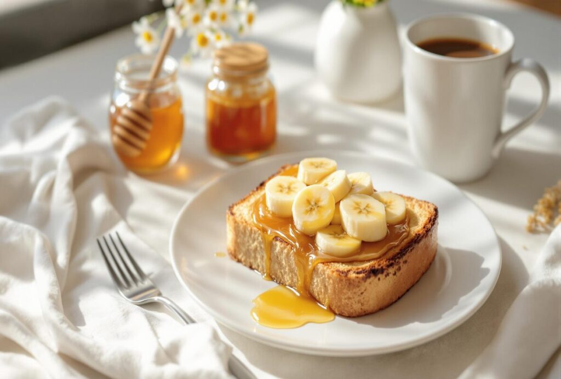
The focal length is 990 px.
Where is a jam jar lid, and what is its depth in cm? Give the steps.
Pixel: (241, 59)
Edges: (213, 62), (268, 57)
Size in the image = √((268 - 213)² + (62 - 57)²) = 55 px
Real size ≈ 4.4 cm
Depth = focal length × real size / size in the image = 990 × 4.4 / 55 = 79.2 cm
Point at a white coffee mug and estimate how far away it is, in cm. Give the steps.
Pixel: (462, 96)
Edges: (458, 182), (465, 15)
Size in the image = √((465 - 458)² + (182 - 15)²) = 167 px
Real size ≈ 12.9 cm
Depth = focal length × real size / size in the image = 990 × 12.9 / 167 = 76.5 cm
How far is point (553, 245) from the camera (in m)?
0.677
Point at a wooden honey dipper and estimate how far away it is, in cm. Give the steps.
Pixel: (139, 109)
Edges: (122, 153), (181, 4)
Size in the image = √((181 - 122)² + (153 - 4)²) = 160 px
Real size ≈ 12.7 cm
Depth = focal length × real size / size in the image = 990 × 12.7 / 160 = 78.6 cm
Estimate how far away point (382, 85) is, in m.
0.873
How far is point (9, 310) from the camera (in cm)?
65.4
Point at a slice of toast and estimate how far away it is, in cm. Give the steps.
Pixel: (341, 276)
Edges: (228, 247), (428, 268)
Size in the image = √((428 - 228)² + (268 - 247)²) = 201 px
Real size ≈ 13.4 cm
Depth = focal length × real size / size in the image = 990 × 13.4 / 201 = 66.0 cm
